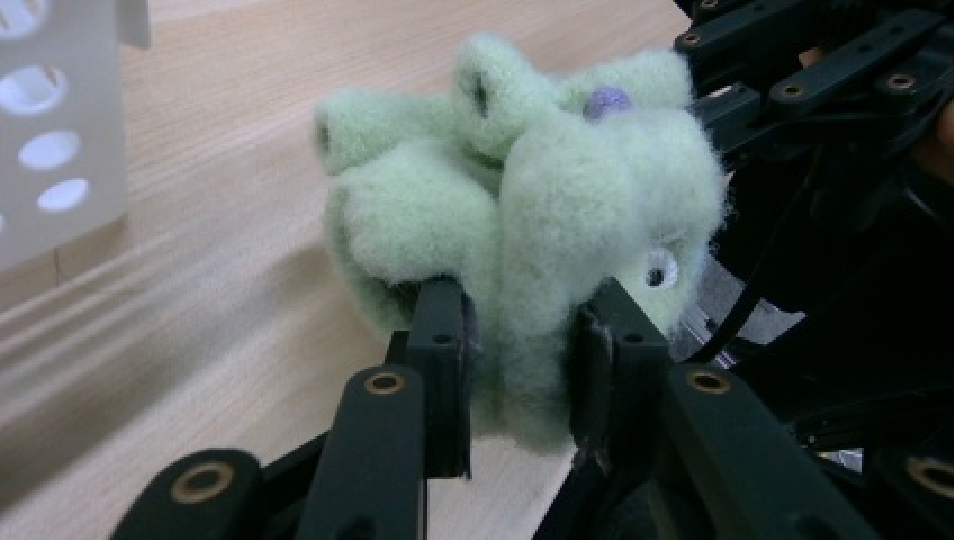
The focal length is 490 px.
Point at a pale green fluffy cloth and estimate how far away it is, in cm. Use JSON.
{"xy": [577, 199], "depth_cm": 7.6}
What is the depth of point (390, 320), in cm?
10.0
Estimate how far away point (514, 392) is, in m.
0.088
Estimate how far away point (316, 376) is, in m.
0.125
